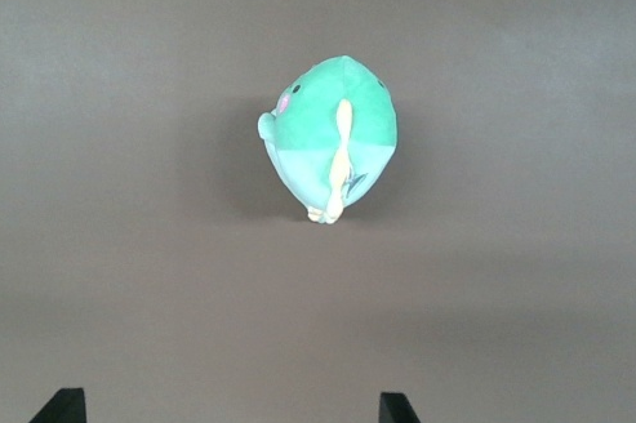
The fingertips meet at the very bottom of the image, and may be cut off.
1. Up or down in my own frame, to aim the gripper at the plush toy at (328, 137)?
up
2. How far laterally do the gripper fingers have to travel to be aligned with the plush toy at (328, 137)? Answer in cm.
5.8 right
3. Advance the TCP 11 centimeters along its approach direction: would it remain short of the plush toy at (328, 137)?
Yes.
